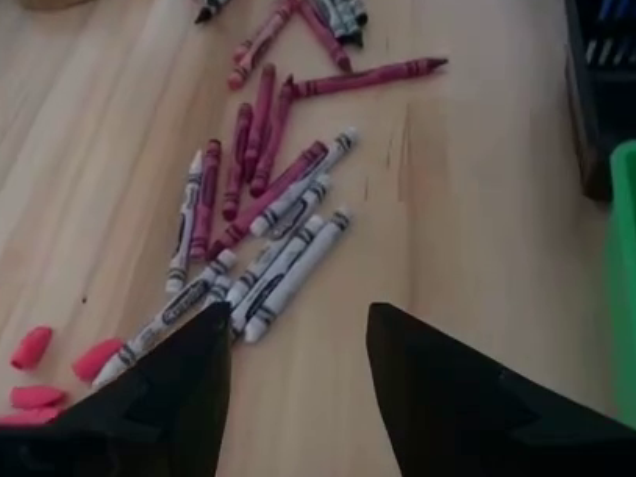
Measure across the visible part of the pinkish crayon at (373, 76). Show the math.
Real size ≈ 9.2 cm
Endpoints: (292, 92), (445, 63)
Apparent size = sqrt((445 - 292)^2 + (92 - 63)^2) = 156 px
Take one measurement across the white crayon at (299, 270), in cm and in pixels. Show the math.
Real size ≈ 8.3 cm
Endpoints: (246, 340), (348, 209)
Apparent size = sqrt((348 - 246)^2 + (340 - 209)^2) = 166 px
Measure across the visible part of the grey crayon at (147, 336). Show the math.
Real size ≈ 9.0 cm
Endpoints: (97, 386), (234, 253)
Apparent size = sqrt((234 - 97)^2 + (386 - 253)^2) = 191 px
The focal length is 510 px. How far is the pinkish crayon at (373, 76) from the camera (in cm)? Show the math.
Depth = focal length * real size / apparent size = 510 * 9.2 / 156 = 30.1 cm
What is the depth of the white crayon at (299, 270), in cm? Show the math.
Depth = focal length * real size / apparent size = 510 * 8.3 / 166 = 25.5 cm
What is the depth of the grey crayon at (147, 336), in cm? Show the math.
Depth = focal length * real size / apparent size = 510 * 9.0 / 191 = 24.0 cm
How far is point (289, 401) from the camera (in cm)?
21.6
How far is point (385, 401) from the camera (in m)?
0.095
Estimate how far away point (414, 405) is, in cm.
8.3
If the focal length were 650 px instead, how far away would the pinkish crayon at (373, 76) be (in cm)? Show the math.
Depth = focal length * real size / apparent size = 650 * 9.2 / 156 = 38.3 cm
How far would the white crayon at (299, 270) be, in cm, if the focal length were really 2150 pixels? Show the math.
Depth = focal length * real size / apparent size = 2150 * 8.3 / 166 = 107.5 cm
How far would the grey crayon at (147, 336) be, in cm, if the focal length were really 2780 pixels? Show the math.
Depth = focal length * real size / apparent size = 2780 * 9.0 / 191 = 131.0 cm
